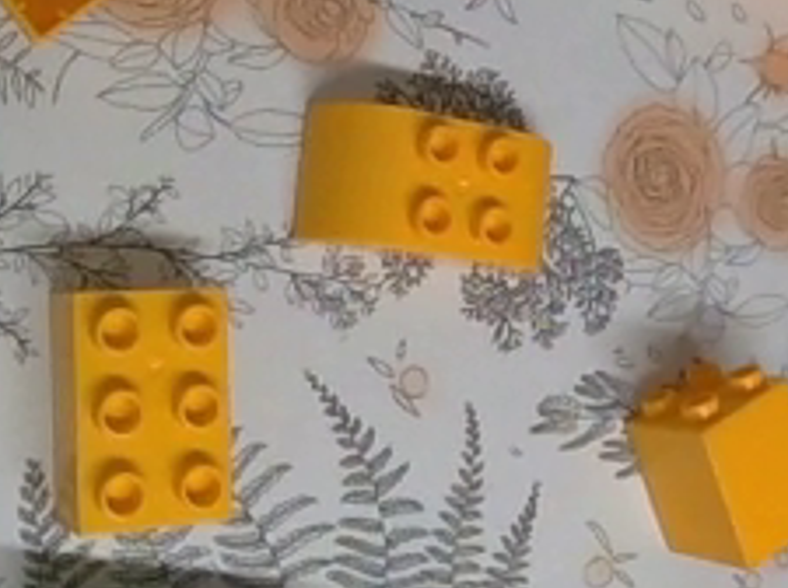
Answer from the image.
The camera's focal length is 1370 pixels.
(1) Does the yellow brick at pixel (145,435) come in wider than 7 centimetres?
1) No
2) Yes
Solution: 1
(2) camera fixed. does the yellow brick at pixel (145,435) move left or right to get centred horizontally?
1) right
2) left
Solution: 1
